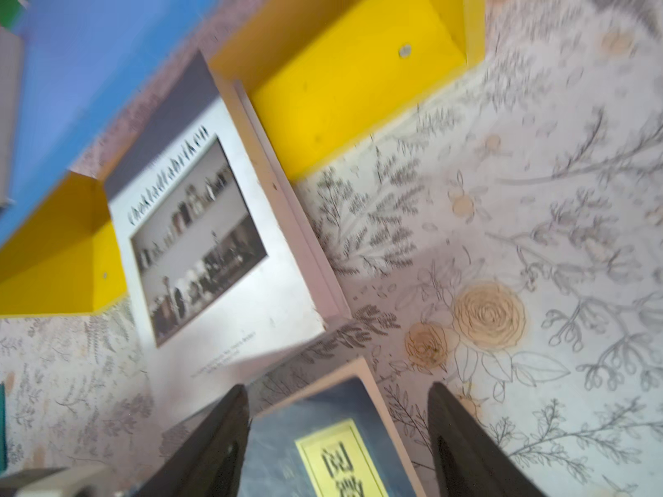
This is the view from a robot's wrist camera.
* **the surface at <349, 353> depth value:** 8 inches
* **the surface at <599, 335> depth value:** 5 inches
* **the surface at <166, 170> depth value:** 10 inches
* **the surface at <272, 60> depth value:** 11 inches
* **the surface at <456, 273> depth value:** 7 inches
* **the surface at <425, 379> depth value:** 7 inches
